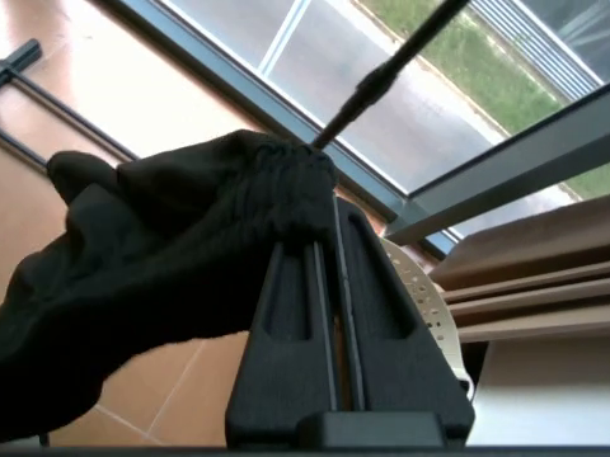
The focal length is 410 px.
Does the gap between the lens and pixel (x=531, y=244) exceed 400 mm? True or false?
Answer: true
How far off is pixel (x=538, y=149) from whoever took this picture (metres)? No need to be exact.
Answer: It's roughly 1.00 m from the lens.
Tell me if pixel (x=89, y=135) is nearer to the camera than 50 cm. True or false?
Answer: false
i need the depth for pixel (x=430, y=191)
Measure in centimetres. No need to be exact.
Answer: Its depth is about 136 cm.
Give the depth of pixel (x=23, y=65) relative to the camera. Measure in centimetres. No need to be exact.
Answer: About 112 cm from the camera.
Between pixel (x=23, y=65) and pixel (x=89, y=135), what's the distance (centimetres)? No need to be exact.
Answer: Around 26 cm, point to point.
